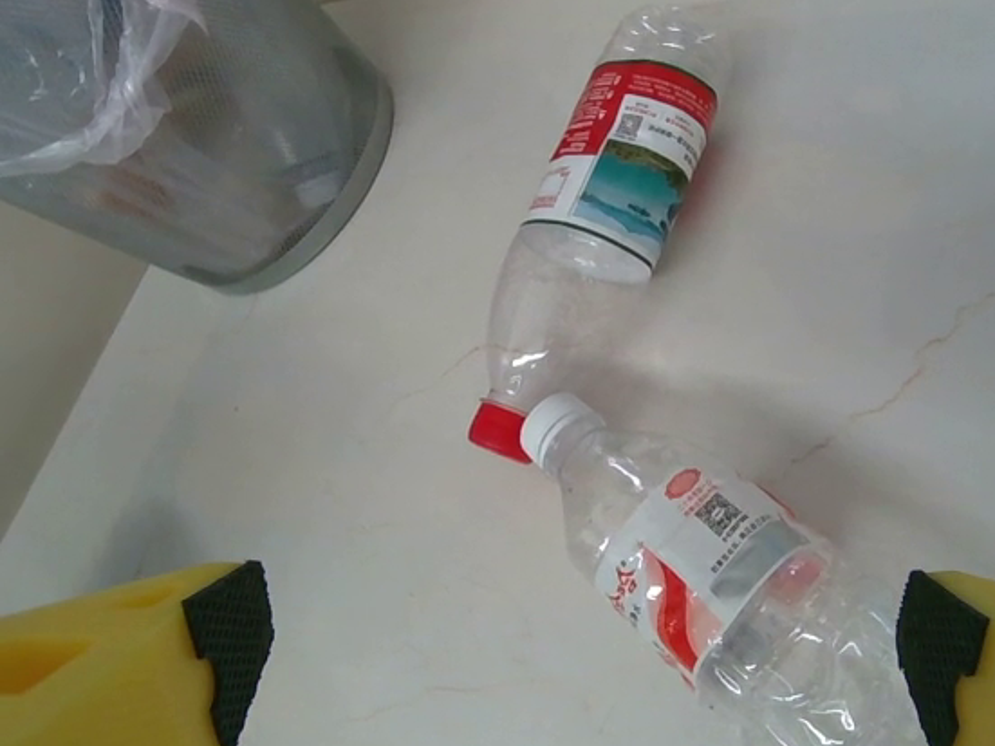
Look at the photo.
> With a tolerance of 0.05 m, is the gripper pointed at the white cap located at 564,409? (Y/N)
N.
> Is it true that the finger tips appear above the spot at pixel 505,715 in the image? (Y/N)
Y.
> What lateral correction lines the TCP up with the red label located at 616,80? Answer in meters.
0.016 m to the right.
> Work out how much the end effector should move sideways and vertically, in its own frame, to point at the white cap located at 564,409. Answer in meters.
0.007 m to the left, 0.082 m down.
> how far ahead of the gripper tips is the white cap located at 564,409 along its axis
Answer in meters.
0.181 m.
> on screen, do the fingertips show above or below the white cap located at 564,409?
Below.
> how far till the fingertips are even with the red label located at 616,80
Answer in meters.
0.282 m.
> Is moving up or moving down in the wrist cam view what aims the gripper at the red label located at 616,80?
Up.
